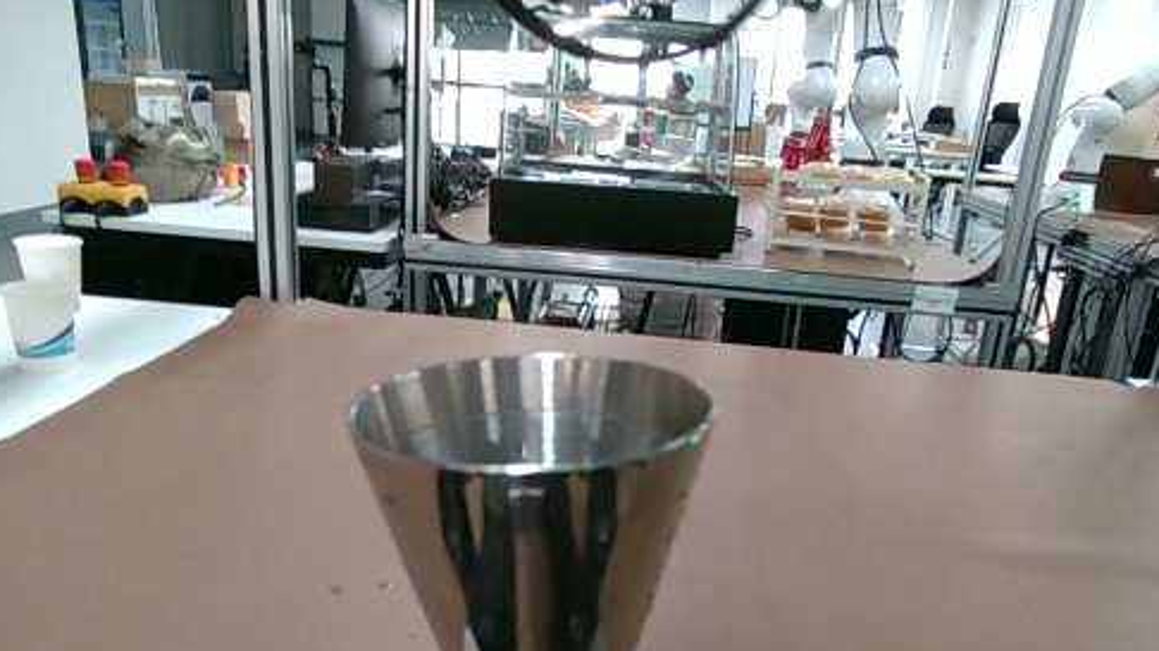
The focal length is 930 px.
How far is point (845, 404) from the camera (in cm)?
100.7
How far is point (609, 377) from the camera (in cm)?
14.3
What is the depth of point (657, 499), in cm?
11.1
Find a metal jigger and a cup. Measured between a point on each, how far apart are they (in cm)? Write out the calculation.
Metal jigger: at (532, 478), depth: about 10.3 cm
Cup: at (39, 306), depth: about 92.1 cm
Offset in the image plane: about 57.4 cm
Depth offset = 92.1 - 10.3 = 81.8 cm
Total distance = sqrt(offset in the image plane^2 + depth offset^2) = sqrt(57.4^2 + 81.8^2) = 99.9 cm
